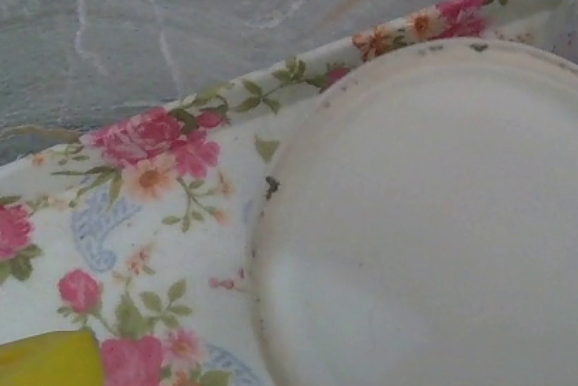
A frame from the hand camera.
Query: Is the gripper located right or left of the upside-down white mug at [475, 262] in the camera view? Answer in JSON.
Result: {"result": "left"}
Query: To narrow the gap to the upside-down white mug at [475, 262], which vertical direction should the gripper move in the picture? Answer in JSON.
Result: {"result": "up"}
